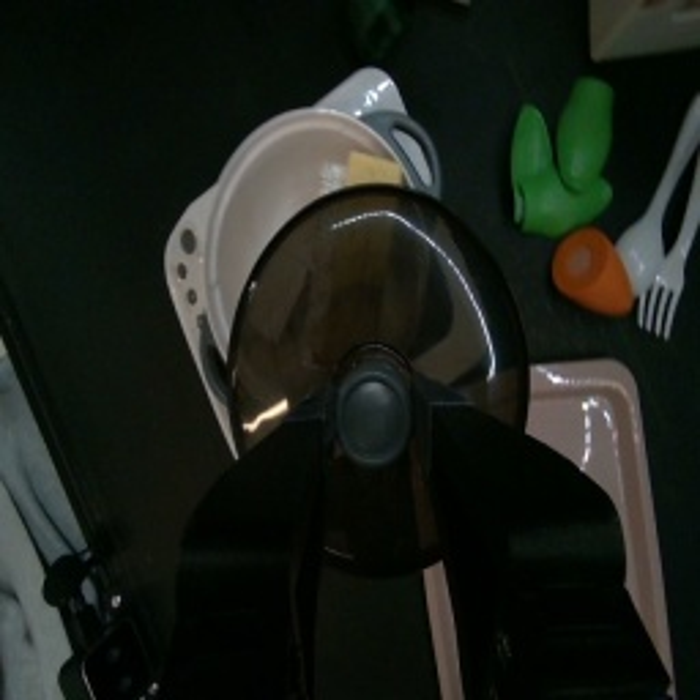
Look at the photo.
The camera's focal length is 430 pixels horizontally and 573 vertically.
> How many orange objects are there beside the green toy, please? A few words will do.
Just one
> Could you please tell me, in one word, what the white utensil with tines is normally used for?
Eating
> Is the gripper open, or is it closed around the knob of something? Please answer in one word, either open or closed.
Closed
> which of the spot at (315,436) and the pink tray seen at (616,447) does the camera see from farther away
The pink tray seen at (616,447).
